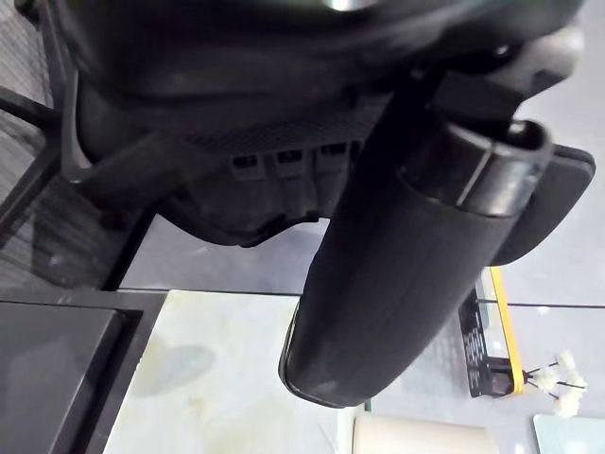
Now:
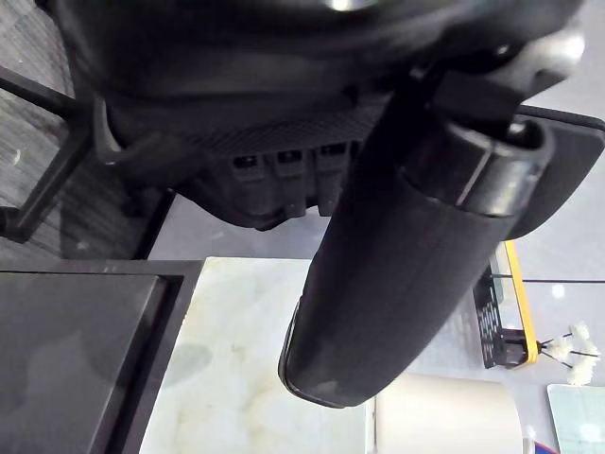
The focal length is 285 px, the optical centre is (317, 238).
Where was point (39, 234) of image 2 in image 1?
[9, 247]
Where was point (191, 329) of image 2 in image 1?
[145, 375]
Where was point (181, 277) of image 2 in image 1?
[140, 313]
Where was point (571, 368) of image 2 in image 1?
[557, 399]
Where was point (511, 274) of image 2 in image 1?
[497, 300]
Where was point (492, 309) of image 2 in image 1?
[478, 335]
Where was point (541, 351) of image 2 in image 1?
[527, 381]
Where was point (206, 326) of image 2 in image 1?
[163, 372]
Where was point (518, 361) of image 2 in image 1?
[504, 391]
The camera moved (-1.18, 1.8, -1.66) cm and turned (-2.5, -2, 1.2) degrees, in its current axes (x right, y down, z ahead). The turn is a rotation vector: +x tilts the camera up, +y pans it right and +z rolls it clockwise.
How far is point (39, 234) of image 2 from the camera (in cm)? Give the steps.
Same point in image 1: (9, 247)
Lens distortion: small
With the camera's turn undone = (9, 247) rotated by (2.5, 2, -1.2) degrees = (30, 241)
Disparity in x = 30 - 39 = -9 px, too small to triangulate
Depth ≈ 69.3 cm
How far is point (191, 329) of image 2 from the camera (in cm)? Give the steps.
Same point in image 1: (145, 375)
Lens distortion: small
With the camera's turn undone = (145, 375) rotated by (2.5, 2, -1.2) degrees = (164, 361)
Disparity in y = 361 - 329 = 32 px
Pixels from centre = 361 - 238 = 123 px
Depth = (focal length · move down - pixels from centre · move ahead) / disparity = (285 · 1.8 - 123 · (-1.66)) / 32 = (513 - (-204.18)) / 32 = 717.18 / 32 = 22.4 cm
